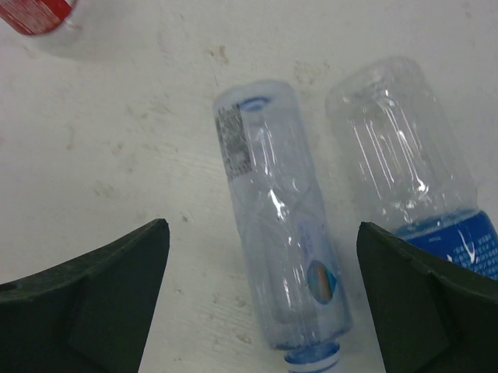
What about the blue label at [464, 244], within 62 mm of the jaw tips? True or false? false
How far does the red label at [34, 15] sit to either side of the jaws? 160 mm to the left
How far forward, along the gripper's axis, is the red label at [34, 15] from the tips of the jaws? 159 mm
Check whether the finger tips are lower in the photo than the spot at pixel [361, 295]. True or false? false
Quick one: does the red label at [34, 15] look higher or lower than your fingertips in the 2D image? higher
